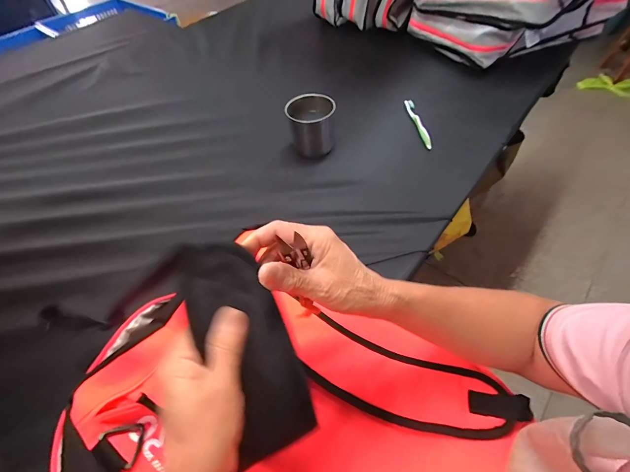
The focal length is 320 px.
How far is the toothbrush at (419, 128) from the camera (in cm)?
74.8
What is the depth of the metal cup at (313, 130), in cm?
70.5
